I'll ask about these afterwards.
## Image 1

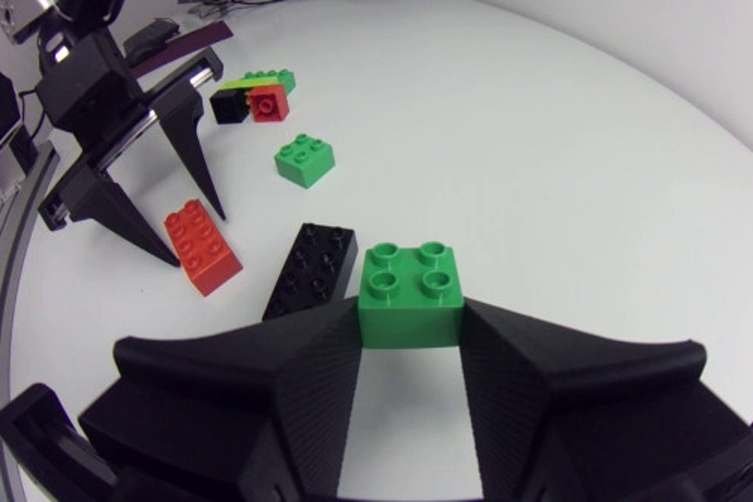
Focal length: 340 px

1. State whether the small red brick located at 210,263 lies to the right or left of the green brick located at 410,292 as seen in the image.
left
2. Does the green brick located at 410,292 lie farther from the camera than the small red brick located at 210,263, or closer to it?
closer
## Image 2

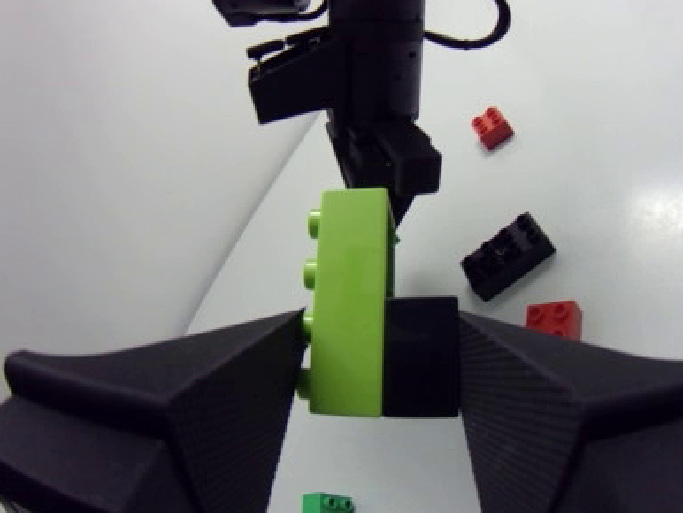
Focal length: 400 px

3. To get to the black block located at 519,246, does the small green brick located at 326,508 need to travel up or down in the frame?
up
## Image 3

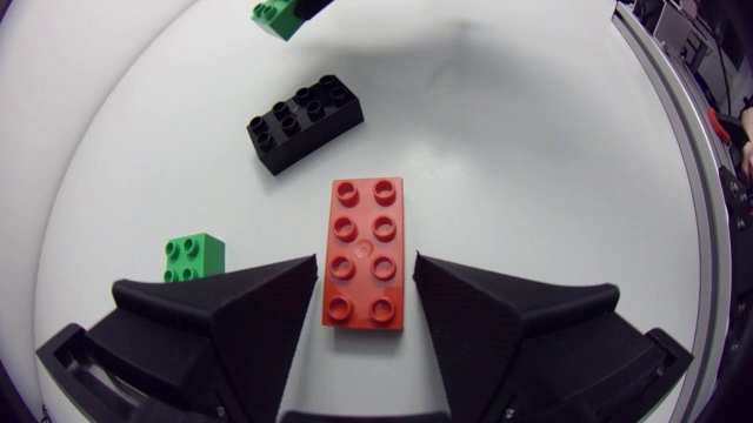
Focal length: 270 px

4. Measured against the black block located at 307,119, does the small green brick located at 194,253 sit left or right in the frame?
left
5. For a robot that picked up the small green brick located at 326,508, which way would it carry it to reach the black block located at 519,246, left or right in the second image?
right
